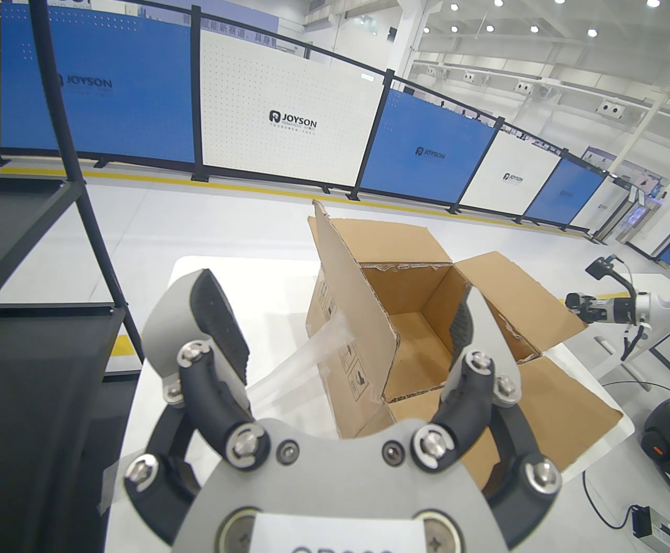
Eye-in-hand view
Question: The point at (295, 230) or the point at (443, 238), which one's closer?
Answer: The point at (295, 230)

Question: is the point at (564, 356) further away than 3 ft from cam
(Y/N)
Answer: N

Question: Less than 3 ft from the camera: is that where the point at (311, 257) is? (Y/N)
Answer: N

Question: Judge whether the point at (295, 174) lies more than 20 ft away from the camera. (Y/N)
Answer: N

